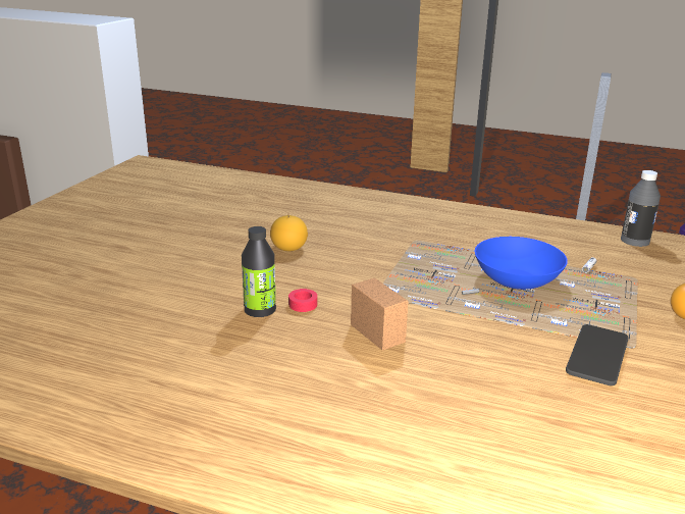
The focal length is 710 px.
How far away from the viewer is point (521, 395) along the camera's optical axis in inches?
41.01

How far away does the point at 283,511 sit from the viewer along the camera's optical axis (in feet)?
2.735

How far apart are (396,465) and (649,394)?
42.1 centimetres

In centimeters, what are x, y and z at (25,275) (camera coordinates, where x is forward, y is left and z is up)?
(135.6, 60.3, -3.6)

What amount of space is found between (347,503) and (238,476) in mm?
143

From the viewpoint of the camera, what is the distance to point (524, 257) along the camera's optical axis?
1.413 metres

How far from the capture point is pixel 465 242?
1.529 m

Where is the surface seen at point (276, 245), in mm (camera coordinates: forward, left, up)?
(1450, 135, 24)

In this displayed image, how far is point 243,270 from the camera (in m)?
1.208

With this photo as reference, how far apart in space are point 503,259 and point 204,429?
2.356 feet

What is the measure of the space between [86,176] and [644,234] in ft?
6.661

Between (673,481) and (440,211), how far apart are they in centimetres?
91.0

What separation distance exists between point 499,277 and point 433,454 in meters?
0.466

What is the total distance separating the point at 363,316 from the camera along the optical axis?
3.835 feet

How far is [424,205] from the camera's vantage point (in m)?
1.719

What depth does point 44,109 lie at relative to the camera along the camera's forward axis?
263.9 centimetres

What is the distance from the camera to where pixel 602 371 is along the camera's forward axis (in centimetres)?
107.9

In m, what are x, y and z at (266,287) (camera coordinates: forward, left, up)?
(1.210, 0.130, -0.052)
